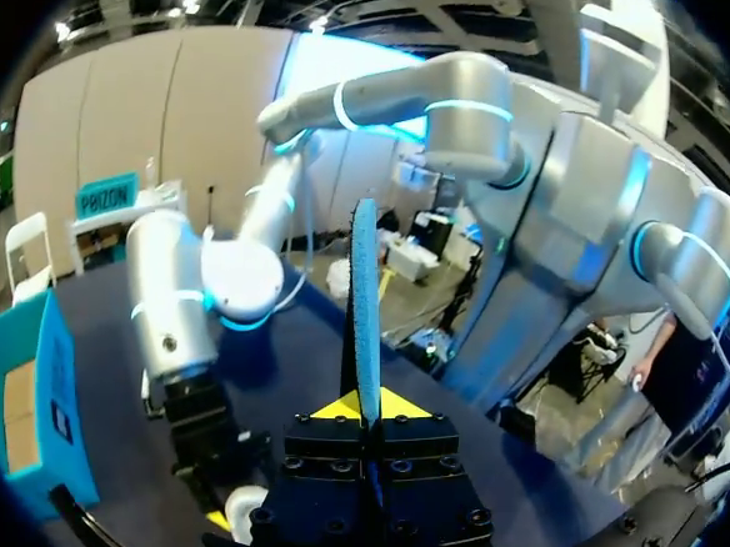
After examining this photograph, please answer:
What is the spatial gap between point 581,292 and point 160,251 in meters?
0.76

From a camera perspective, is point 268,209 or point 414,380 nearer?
point 268,209

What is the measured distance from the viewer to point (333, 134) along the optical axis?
211.8cm

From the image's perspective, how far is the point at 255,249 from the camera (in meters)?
0.31

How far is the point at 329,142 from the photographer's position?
215.0 cm

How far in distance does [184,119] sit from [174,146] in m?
0.20

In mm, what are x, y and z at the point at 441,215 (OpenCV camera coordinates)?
(796, -613, 2633)

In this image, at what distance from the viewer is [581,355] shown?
162.4cm

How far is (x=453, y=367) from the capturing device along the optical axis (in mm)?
853

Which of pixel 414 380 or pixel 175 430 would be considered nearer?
pixel 175 430

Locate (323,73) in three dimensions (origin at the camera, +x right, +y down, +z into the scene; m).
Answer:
(-0.289, -1.353, 1.384)

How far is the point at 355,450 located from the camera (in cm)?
7.2

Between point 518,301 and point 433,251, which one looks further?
point 433,251

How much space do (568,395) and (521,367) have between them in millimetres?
1566

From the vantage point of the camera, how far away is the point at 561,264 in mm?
412

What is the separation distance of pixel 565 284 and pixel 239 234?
0.62 m

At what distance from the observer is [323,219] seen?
259.9 cm
